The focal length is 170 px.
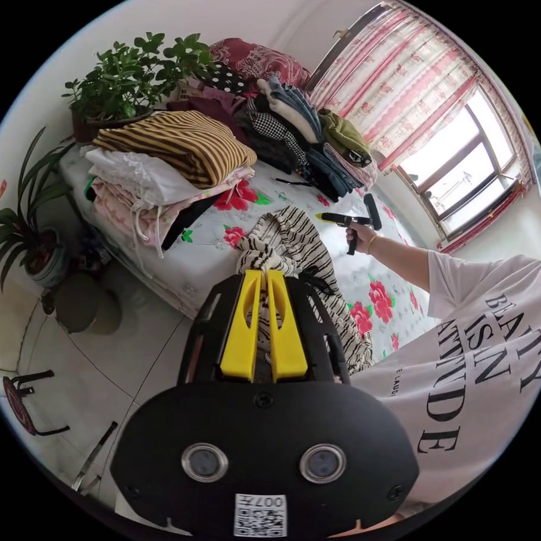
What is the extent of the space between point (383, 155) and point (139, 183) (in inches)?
86.30

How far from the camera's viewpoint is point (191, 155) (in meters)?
0.216

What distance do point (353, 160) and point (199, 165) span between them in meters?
0.793

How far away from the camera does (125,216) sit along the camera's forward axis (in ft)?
0.791

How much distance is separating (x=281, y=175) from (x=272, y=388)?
0.833 metres

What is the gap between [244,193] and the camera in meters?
0.539

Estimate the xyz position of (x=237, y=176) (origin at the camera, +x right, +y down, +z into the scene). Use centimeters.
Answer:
(-8.6, -24.2, 38.8)

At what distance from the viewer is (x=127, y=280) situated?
92.3 centimetres

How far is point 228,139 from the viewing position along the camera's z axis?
0.905ft

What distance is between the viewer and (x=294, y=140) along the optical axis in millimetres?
636

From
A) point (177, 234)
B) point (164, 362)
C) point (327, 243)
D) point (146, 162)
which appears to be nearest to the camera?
point (146, 162)

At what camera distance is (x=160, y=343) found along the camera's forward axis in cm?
87.3

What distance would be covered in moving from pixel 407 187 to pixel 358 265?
73.63 inches

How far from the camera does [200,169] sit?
23.7 cm

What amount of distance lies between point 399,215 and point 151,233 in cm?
256.7

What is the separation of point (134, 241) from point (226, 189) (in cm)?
24.7

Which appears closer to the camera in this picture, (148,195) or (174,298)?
(148,195)

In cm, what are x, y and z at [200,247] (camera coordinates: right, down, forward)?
(-16.7, -5.5, 37.5)

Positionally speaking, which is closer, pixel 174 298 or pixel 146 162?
pixel 146 162

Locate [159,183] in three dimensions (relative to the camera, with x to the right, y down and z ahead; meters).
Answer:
(-0.176, -0.139, 0.211)

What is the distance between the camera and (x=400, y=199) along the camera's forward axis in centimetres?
166.0

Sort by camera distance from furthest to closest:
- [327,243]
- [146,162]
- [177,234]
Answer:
[327,243] > [177,234] > [146,162]

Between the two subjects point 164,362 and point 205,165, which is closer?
point 205,165
